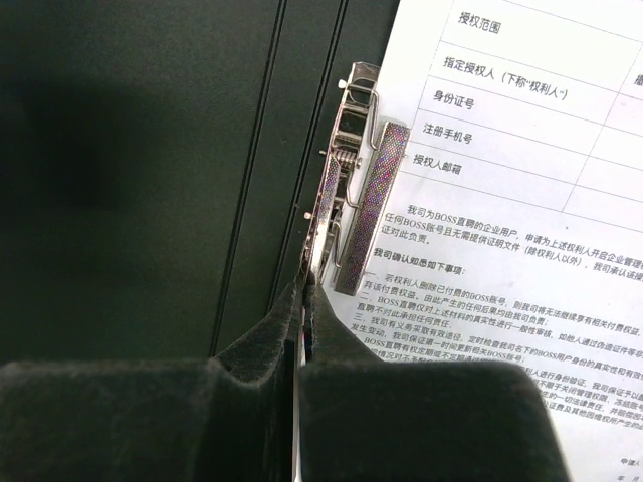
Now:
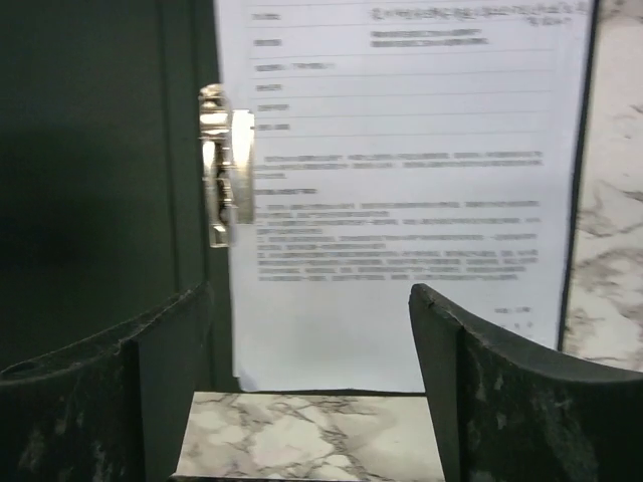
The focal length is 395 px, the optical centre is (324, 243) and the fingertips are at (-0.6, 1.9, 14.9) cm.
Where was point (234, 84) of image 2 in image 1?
[399, 76]
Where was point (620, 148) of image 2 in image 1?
out of view
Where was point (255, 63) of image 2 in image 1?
[447, 53]
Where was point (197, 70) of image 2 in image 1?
[342, 26]
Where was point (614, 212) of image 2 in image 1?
out of view
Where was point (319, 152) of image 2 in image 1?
[489, 219]
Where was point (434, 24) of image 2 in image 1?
out of view
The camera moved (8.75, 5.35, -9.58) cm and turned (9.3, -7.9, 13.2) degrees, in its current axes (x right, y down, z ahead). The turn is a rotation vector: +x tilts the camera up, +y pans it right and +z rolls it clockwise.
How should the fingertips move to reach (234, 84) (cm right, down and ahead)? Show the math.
Match in image 1: (399, 76)
Lens distortion: small
Corrected for the turn = (399, 76) rotated by (-9.3, 7.9, -13.2) degrees = (418, 125)
Disparity in x = 418 - 234 = 184 px
Pixels from centre = 418 - 324 = 94 px
Depth = (focal length · move right - pixels from centre · move ahead) / disparity = (395 · 8.75 - 94 · (-9.58)) / 184 = (3456.25 - (-900.52)) / 184 = 4356.77 / 184 = 23.7 cm
Right of the camera = (x - centre x) · depth / focal length = (234 - 324) · 23.7 / 395 = -5.4 cm
Down from the camera = (y - centre y) · depth / focal length = (84 - 243) · 23.7 / 395 = -9.5 cm
Offset = (right, down, depth) - fingertips = (-5.4, -9.5, 23.7) - (-0.6, 1.9, 14.9) = (-4.8, -11.4, 8.8) cm
Between the fingers? no
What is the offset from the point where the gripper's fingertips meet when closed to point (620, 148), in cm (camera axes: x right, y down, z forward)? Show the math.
Match in image 1: out of view, so can't triangulate
Depth by eye ≈ 23.3 cm
Right of the camera ≈ 17.7 cm
Down from the camera ≈ -5.7 cm
Offset = (right, down, depth) - fingertips = (17.7, -5.7, 23.3) - (-0.6, 1.9, 14.9) = (18.3, -7.6, 8.4) cm
Between the fingers? no
